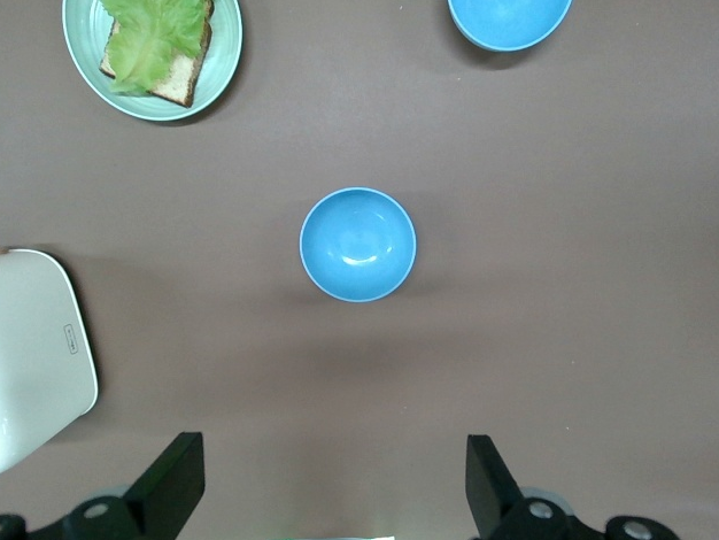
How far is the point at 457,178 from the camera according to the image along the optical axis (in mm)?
549

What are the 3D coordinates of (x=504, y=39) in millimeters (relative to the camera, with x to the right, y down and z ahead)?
(163, -258, 496)

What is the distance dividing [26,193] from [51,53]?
0.17m

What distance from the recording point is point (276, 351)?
1.959ft

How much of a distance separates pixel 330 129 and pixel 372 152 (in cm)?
5.8

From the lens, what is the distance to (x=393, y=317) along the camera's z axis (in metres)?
0.58

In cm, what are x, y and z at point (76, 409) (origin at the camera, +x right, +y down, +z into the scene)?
(-35.9, 17.7, 56.1)

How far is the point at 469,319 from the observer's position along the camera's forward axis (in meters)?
0.58

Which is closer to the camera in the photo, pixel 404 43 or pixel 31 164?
pixel 404 43

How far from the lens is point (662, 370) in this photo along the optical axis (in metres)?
0.59

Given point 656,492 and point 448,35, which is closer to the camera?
point 448,35

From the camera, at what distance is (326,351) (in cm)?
59.5

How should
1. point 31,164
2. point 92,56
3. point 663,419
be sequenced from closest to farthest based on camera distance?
point 92,56
point 31,164
point 663,419

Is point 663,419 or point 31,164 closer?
point 31,164

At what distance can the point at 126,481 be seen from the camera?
64.1cm

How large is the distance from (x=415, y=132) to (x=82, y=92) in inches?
15.90

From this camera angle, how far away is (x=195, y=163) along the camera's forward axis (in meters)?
0.55

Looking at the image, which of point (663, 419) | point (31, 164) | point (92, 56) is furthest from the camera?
point (663, 419)

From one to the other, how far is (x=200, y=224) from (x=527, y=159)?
16.36 inches

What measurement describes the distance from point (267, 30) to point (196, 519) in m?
0.68

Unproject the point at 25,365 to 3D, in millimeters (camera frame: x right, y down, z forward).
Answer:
(-358, 103, 477)

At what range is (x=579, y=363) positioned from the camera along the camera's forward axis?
0.59m

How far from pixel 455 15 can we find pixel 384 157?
169 millimetres
